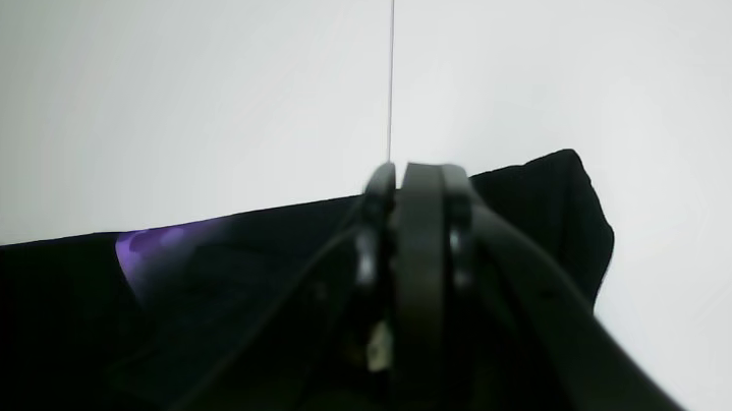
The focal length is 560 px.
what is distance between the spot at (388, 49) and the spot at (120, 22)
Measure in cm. 20.4 centimetres
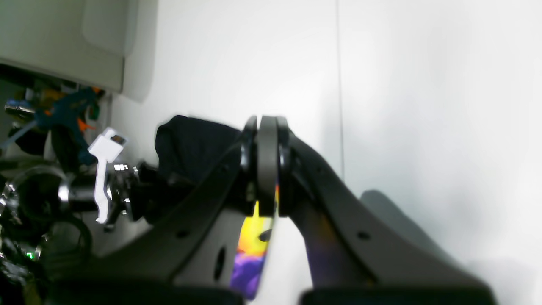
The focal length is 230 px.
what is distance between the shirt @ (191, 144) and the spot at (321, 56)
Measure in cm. 24.9 centimetres
